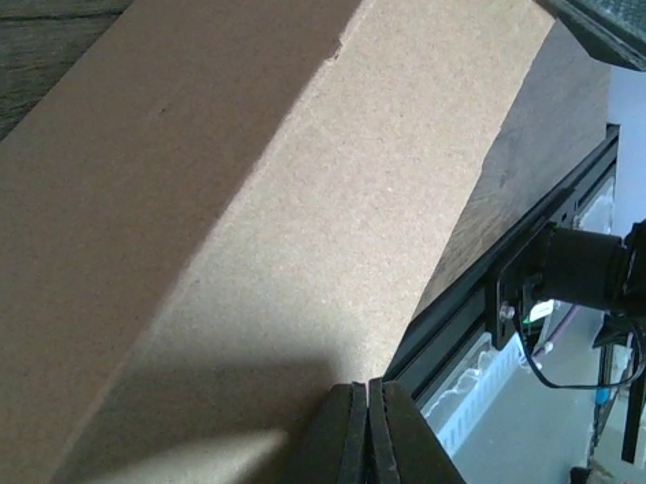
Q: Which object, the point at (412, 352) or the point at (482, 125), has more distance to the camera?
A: The point at (412, 352).
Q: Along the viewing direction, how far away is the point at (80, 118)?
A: About 11.6 cm.
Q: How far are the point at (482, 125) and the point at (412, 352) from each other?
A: About 22.3 cm.
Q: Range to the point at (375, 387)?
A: About 8.7 cm.
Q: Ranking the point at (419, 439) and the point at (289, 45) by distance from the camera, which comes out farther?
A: The point at (289, 45).
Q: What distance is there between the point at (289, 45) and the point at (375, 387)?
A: About 5.9 cm.
